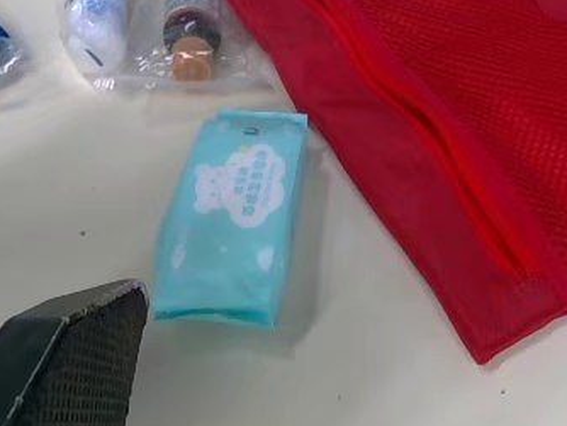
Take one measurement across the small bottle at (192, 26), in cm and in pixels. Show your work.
Physical size ≈ 2.7 cm
Edge pixels: (163, 26), (219, 26)
Apparent size = 219 − 163 = 56 px
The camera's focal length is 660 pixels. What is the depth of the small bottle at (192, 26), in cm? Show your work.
Depth = focal length × physical size / apparent size = 660 × 2.7 / 56 = 31.8 cm
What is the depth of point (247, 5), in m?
0.337
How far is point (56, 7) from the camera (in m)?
0.351
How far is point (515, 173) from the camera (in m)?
0.284
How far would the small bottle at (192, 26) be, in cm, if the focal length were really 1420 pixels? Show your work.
Depth = focal length × physical size / apparent size = 1420 × 2.7 / 56 = 68.5 cm
